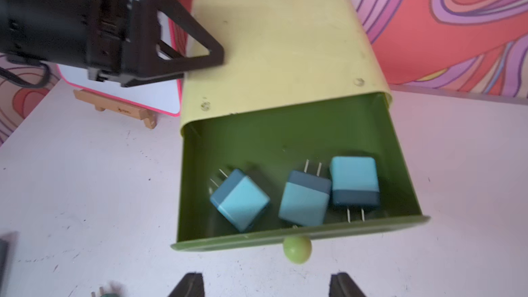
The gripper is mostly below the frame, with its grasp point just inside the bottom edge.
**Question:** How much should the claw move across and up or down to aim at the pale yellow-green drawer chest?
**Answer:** 0.006m right and 0.079m up

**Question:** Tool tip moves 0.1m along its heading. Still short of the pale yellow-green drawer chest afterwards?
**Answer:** yes

